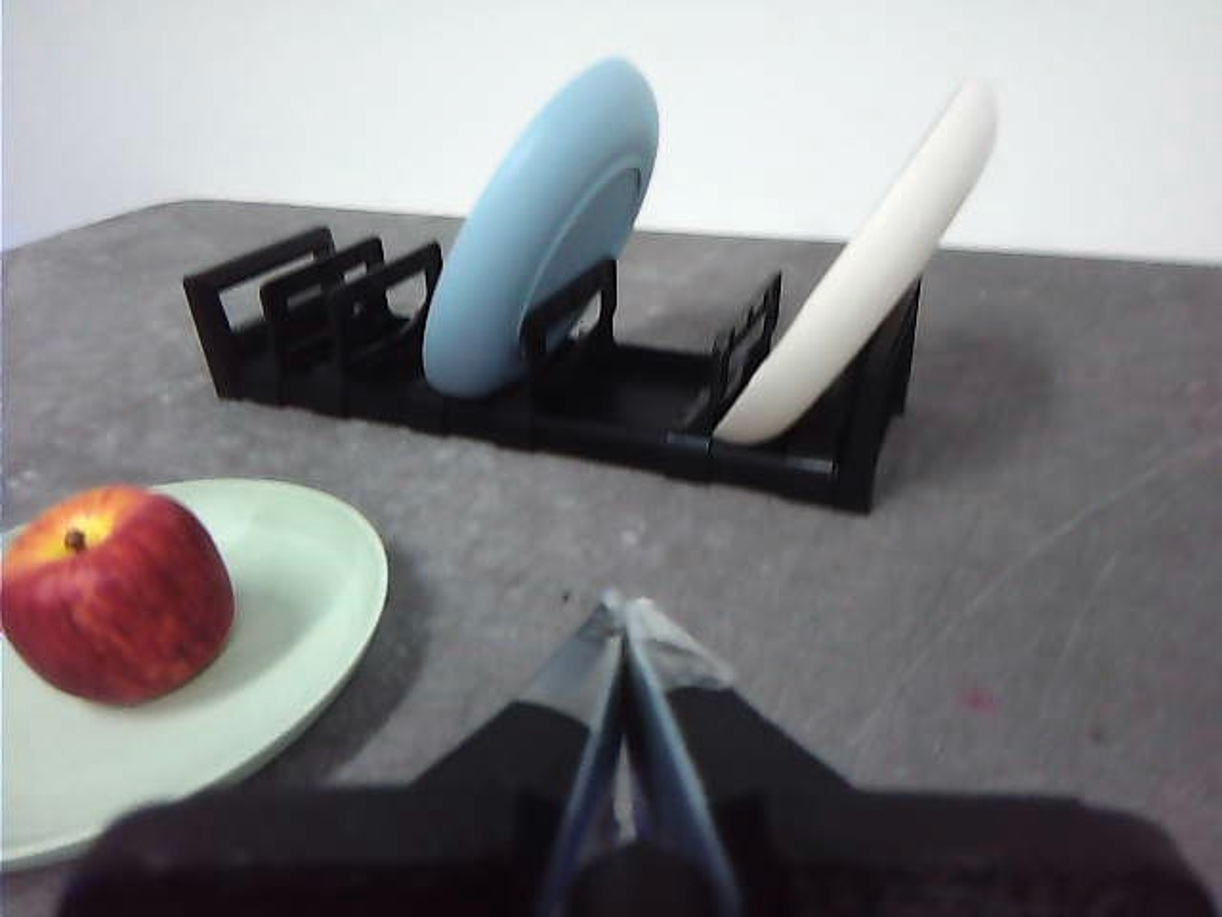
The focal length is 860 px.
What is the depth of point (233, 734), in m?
0.300
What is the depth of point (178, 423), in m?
0.513
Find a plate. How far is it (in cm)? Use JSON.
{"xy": [558, 209], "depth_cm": 37.4}
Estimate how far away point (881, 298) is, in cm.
32.2
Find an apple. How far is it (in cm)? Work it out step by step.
Location: (117, 610)
Edges: (55, 507), (175, 687)
Apparent size = sqrt((175 - 55)^2 + (687 - 507)^2) = 216 px
Actual size: about 7.7 cm
Distance from the camera = focal length * actual size / apparent size = 860 * 7.7 / 216 = 30.7 cm
